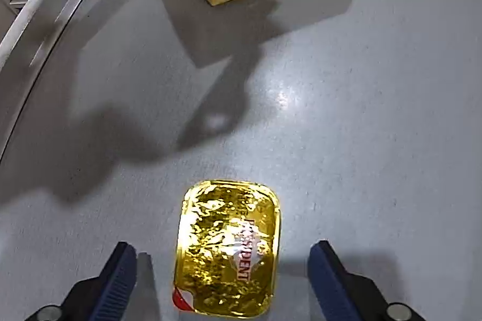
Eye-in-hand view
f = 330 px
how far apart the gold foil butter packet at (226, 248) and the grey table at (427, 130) 10.5 centimeters
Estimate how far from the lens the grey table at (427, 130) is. 13.1 centimeters
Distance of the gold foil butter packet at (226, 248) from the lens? 11.2 centimeters
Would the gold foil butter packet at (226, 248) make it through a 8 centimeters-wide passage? Yes
